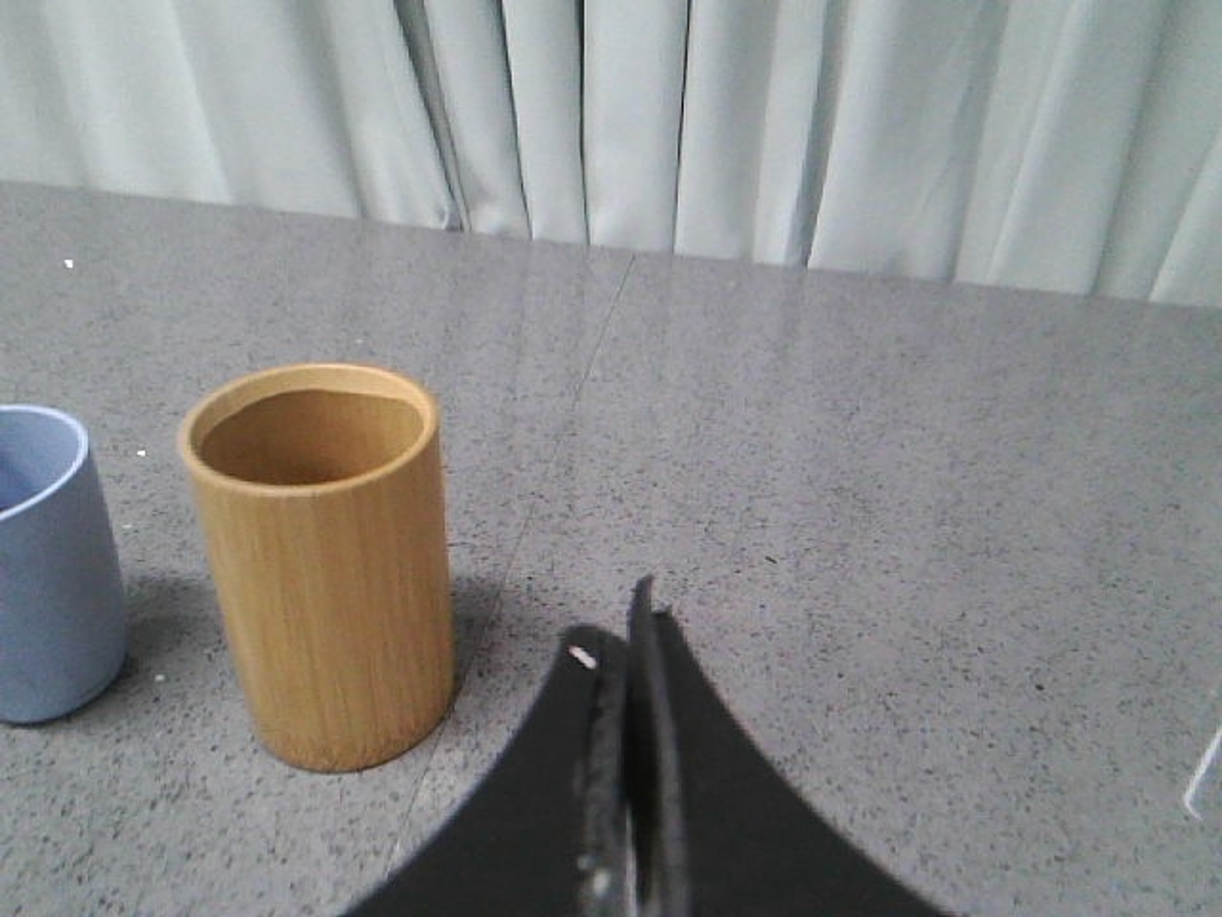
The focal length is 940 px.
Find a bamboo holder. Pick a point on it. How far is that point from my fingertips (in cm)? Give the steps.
Where the fingertips would meet: at (629, 694), depth ≈ 11.7 cm
Bamboo holder: at (312, 459), depth ≈ 35.5 cm
Forward = object depth - fingertip depth = 35.5 - 11.7 = 23.8 cm
Right of the fingertips ≈ -11.3 cm
Down from the fingertips ≈ -2.3 cm
Distance = sqrt(forward^2 + right^2 + down^2) = sqrt(23.8^2 + (-11.3)^2 + (-2.3)^2) = 26.4 cm
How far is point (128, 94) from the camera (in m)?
0.781
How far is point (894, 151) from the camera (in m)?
0.692
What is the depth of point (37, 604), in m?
0.329
